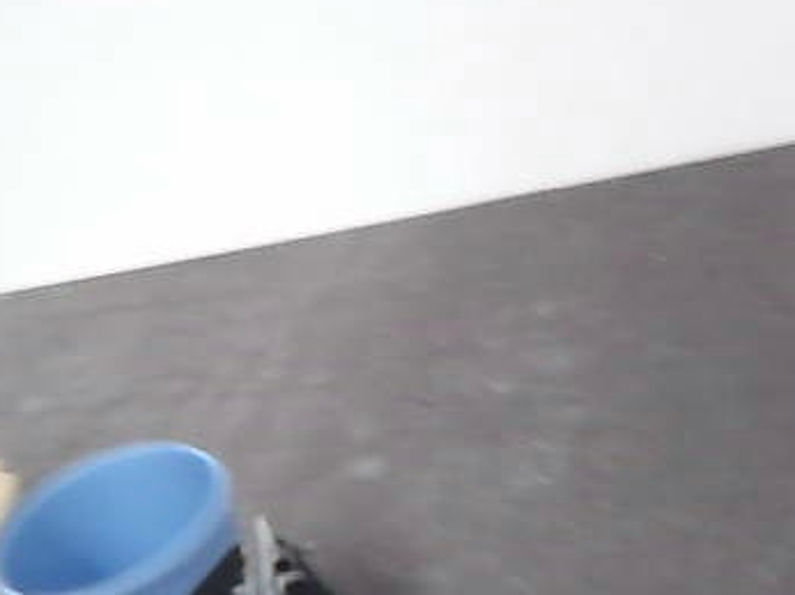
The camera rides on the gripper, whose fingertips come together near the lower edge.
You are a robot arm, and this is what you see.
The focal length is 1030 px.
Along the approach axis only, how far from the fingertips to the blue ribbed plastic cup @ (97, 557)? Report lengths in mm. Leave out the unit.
219
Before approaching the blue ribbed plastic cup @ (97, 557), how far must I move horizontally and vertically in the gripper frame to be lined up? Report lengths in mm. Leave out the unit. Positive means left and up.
(61, -131)
